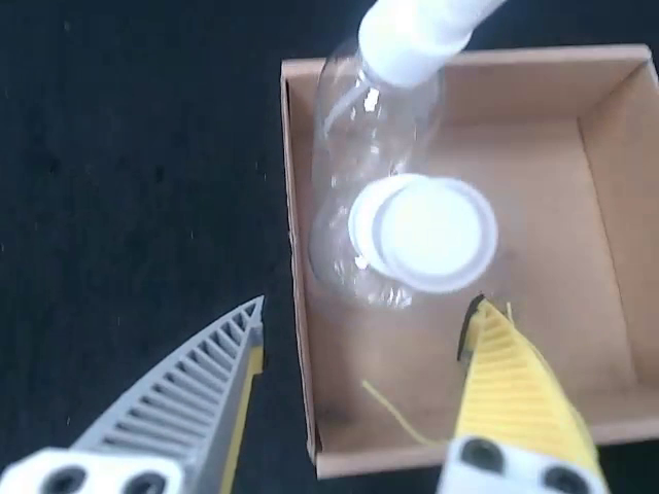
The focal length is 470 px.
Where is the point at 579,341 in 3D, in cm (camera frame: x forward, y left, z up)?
(21.5, -12.0, -4.6)

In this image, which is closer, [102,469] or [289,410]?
[102,469]

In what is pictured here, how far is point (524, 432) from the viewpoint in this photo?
0.276 ft

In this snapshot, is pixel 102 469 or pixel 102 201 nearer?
pixel 102 469

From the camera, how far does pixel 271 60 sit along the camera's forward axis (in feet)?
0.786

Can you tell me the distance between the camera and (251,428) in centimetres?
20.3

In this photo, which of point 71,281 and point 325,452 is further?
point 71,281

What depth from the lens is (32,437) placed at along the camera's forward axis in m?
0.199

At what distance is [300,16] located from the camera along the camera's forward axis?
245mm

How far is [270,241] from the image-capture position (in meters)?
0.219

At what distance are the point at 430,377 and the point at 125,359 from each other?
135mm

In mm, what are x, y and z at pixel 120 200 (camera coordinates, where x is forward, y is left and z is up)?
(221, 92, 19)

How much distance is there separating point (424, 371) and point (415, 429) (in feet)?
0.099

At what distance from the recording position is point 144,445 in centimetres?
8.2

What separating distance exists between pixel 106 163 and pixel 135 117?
0.026m

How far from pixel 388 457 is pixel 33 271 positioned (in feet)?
0.567

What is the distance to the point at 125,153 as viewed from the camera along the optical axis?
226mm
